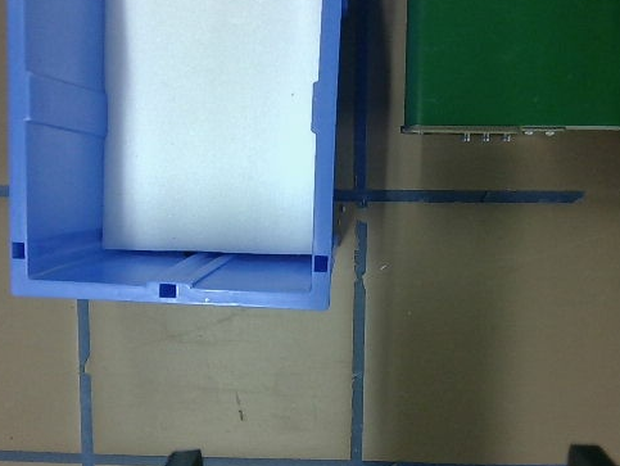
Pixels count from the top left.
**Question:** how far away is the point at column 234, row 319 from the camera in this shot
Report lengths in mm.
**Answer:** It's roughly 515 millimetres from the lens.

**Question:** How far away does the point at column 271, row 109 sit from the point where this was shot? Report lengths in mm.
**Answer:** 463 millimetres or so.

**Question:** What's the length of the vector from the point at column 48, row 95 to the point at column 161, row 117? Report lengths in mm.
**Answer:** About 91 millimetres, straight-line.

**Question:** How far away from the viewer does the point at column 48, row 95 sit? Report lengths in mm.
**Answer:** 398 millimetres or so.

